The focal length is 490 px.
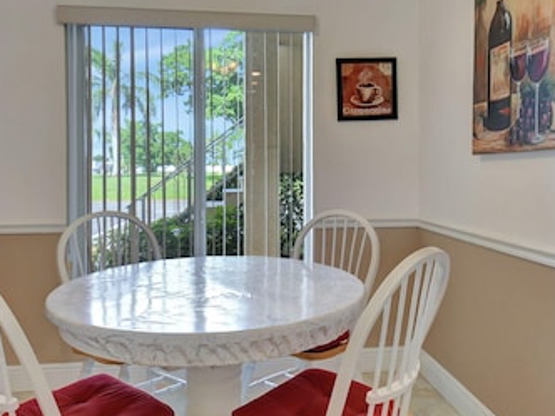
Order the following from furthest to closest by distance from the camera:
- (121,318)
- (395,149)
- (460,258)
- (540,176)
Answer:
(395,149)
(460,258)
(540,176)
(121,318)

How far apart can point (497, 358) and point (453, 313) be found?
0.40m

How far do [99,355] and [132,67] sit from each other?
6.10ft

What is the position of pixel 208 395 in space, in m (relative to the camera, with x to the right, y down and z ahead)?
(-0.22, 0.60, 1.60)

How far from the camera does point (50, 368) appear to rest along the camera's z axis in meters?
2.69

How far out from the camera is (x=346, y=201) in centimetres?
279

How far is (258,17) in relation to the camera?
2.68m

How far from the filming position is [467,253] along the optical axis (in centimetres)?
227

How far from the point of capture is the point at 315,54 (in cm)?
275

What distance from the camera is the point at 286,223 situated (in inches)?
112

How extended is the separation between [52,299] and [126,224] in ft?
4.06

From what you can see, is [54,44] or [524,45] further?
[54,44]

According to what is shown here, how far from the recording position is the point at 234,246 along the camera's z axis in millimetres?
2812

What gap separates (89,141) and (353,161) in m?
1.46

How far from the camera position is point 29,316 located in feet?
8.70

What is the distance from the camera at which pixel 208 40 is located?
274 cm

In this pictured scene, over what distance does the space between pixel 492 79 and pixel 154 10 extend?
1753 millimetres

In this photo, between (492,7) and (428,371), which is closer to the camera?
(492,7)

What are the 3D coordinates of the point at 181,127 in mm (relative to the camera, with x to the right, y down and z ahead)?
(-528, -446, 2741)

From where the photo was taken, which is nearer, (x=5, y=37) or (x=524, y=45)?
(x=524, y=45)

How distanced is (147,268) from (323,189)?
3.89ft

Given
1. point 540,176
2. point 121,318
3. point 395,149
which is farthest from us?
point 395,149

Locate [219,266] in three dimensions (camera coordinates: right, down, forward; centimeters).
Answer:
(-23, 24, 200)
